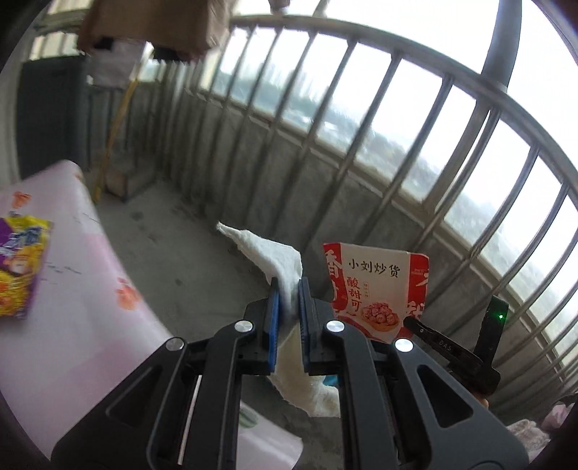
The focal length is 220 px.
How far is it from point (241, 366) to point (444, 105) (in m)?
0.765

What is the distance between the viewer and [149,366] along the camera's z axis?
52 mm

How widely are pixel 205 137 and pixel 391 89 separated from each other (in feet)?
2.929

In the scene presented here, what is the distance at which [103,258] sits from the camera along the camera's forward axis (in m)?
0.248

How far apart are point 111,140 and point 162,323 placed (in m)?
1.035

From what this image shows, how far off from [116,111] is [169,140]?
48.7cm

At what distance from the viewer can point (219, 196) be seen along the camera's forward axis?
3.506 ft

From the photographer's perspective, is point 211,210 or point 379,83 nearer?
point 379,83

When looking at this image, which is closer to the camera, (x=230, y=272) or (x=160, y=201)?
(x=230, y=272)

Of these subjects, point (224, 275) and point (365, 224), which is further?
point (224, 275)

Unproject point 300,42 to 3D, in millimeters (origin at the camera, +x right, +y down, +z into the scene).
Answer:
(36, -669, 577)

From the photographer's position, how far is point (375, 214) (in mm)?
715

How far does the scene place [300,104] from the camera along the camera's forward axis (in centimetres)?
67.5

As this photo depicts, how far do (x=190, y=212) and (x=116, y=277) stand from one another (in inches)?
38.79

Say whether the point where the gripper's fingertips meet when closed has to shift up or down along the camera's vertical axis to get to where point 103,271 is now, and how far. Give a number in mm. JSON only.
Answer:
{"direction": "down", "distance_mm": 24}

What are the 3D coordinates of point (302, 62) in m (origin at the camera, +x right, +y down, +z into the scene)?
(0.043, -0.571, 0.596)

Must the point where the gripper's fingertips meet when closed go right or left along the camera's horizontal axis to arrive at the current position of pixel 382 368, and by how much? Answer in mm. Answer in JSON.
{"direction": "right", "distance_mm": 34}

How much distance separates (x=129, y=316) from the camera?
0.210 m

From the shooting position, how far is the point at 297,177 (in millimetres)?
821

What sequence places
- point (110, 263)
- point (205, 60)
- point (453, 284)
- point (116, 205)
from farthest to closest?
1. point (116, 205)
2. point (205, 60)
3. point (453, 284)
4. point (110, 263)

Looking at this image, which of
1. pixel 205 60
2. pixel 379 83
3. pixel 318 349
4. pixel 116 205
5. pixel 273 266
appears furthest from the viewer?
pixel 116 205

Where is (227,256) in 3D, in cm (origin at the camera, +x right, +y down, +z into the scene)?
(-29.6, 11.9, 101.3)

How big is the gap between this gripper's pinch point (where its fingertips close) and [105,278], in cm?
27.9

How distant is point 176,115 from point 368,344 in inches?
58.09

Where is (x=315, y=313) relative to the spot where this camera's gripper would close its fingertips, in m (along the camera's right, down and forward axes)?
(0.011, 0.001, -0.040)

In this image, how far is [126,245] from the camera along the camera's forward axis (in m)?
0.803

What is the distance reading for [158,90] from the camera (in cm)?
115.1
